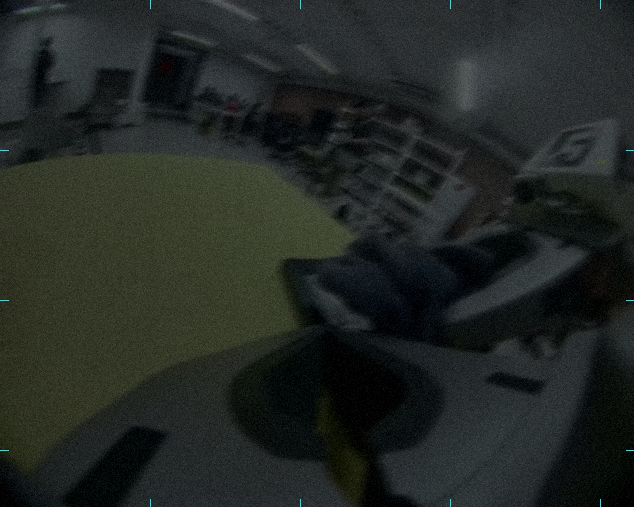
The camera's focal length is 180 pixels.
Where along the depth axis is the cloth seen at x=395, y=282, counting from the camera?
Approximately 0.09 m
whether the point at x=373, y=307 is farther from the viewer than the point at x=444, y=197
Nope
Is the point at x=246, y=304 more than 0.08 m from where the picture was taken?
Yep
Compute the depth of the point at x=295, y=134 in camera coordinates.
Approximately 3.51 m
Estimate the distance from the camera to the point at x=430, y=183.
Approximately 3.16 m
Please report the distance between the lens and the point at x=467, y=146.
Approximately 2.59 m
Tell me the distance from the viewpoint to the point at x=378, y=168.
Approximately 3.57 m
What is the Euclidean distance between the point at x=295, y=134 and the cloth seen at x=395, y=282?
Approximately 4.43 m
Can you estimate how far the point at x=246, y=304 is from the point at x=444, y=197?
Approximately 3.76 m
